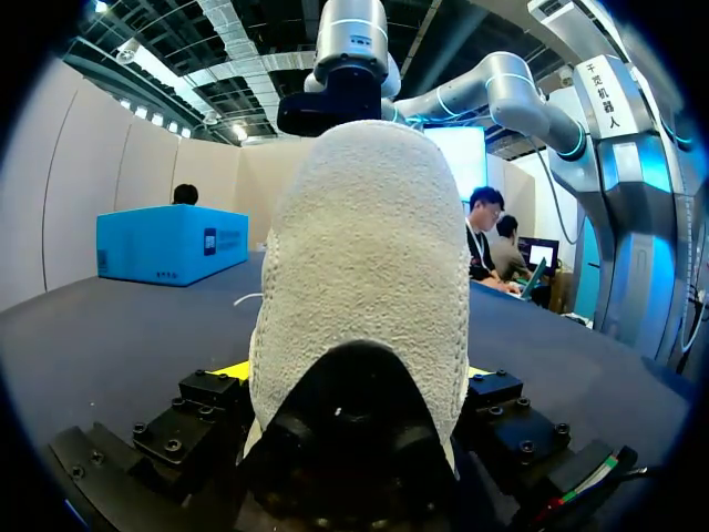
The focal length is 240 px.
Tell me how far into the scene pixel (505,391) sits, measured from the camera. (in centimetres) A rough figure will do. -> approx. 6 centimetres
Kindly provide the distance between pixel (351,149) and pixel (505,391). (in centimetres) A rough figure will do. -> approx. 9 centimetres
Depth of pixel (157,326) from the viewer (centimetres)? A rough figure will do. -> approx. 18 centimetres
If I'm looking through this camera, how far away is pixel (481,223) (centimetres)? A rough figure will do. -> approx. 128 centimetres
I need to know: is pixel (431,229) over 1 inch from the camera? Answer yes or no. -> yes
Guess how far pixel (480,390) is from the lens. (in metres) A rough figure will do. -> approx. 0.06 metres
